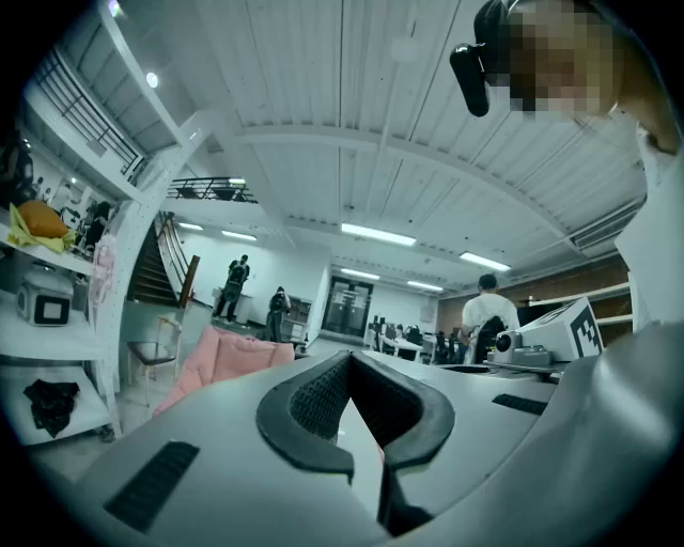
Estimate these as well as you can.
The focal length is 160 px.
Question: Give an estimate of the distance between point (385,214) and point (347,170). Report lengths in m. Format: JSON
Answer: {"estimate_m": 1.0}

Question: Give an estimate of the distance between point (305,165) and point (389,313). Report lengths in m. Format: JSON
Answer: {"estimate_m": 4.3}

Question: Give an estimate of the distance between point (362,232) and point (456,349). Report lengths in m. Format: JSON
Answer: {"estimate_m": 3.3}

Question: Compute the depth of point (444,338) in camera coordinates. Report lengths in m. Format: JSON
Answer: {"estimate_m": 4.3}

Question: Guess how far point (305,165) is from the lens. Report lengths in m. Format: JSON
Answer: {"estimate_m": 1.9}

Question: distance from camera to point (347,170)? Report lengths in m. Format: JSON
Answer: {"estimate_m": 1.9}

